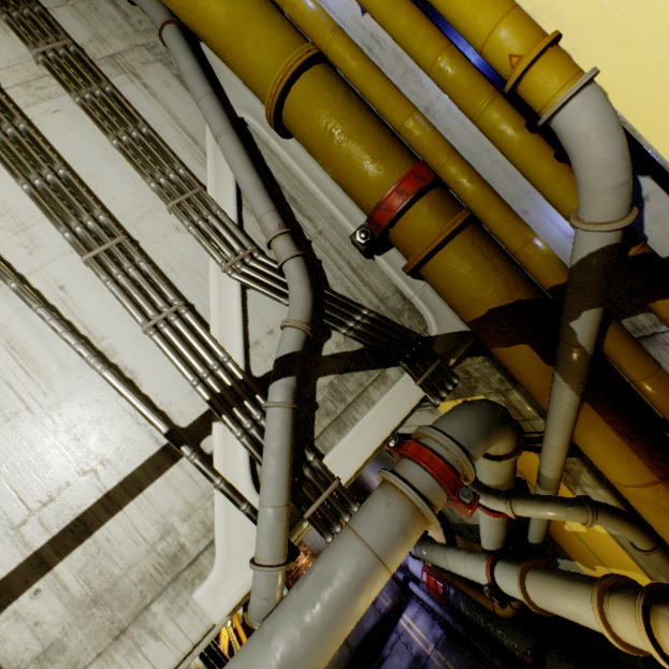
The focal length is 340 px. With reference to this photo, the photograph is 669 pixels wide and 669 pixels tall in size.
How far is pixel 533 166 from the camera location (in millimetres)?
2475

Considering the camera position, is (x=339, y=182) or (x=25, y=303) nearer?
(x=25, y=303)

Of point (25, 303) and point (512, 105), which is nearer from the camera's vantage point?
point (512, 105)

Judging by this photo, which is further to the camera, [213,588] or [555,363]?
[555,363]

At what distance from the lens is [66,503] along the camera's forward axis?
2697mm

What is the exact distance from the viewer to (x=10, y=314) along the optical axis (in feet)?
9.68

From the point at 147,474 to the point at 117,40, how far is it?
4.81m

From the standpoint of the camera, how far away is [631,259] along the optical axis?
241 cm

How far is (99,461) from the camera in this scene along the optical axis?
9.26 ft

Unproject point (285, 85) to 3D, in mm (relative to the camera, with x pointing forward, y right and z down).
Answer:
(3307, -477, -2413)

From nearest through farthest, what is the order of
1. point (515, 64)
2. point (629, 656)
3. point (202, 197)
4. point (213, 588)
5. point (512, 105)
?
point (515, 64), point (512, 105), point (213, 588), point (202, 197), point (629, 656)

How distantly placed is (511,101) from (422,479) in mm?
3112

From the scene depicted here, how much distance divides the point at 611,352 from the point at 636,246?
3.24 feet

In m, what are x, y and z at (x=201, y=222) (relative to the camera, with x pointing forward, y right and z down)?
(3.46, -1.34, -1.13)

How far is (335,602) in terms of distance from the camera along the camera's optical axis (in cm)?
246

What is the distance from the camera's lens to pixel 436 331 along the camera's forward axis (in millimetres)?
3857

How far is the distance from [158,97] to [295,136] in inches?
66.6

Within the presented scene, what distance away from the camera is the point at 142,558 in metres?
2.72

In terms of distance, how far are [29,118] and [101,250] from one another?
5.70ft

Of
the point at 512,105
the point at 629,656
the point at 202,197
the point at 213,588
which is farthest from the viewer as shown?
the point at 629,656

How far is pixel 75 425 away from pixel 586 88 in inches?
162

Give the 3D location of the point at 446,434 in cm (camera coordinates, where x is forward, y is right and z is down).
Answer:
(309, 100, 89)

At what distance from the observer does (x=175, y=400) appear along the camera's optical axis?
3.09 meters
